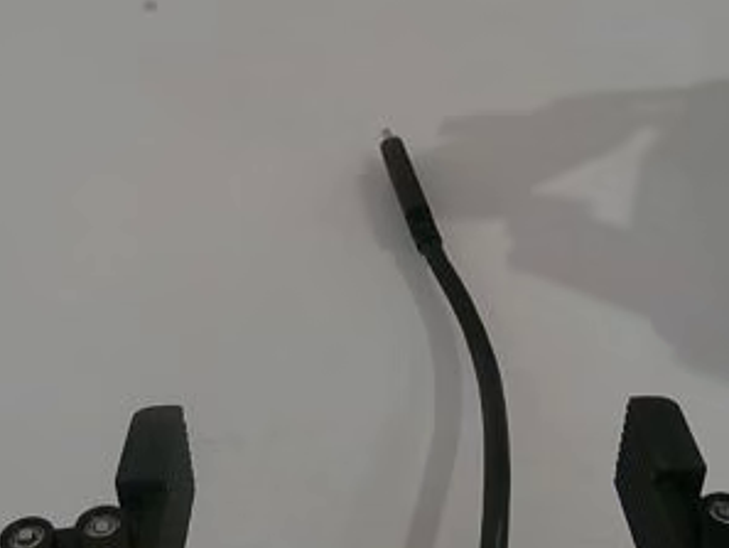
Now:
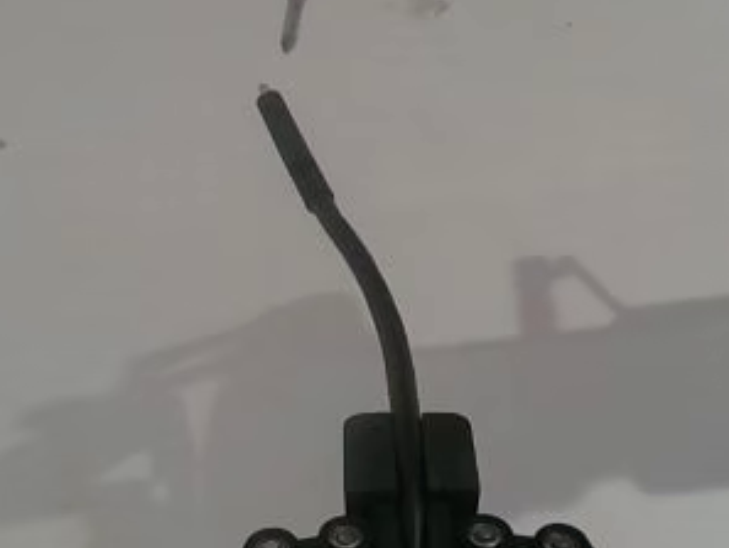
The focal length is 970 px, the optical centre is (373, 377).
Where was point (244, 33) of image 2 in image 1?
out of view
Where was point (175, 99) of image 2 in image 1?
out of view
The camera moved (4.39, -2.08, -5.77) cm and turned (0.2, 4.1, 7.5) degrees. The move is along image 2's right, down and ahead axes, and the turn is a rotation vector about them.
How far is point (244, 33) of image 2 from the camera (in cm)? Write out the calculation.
Same point in image 1: out of view, so can't triangulate
Depth ≈ 43.6 cm
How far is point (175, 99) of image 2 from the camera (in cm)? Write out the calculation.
Same point in image 1: out of view, so can't triangulate
Depth ≈ 41.6 cm
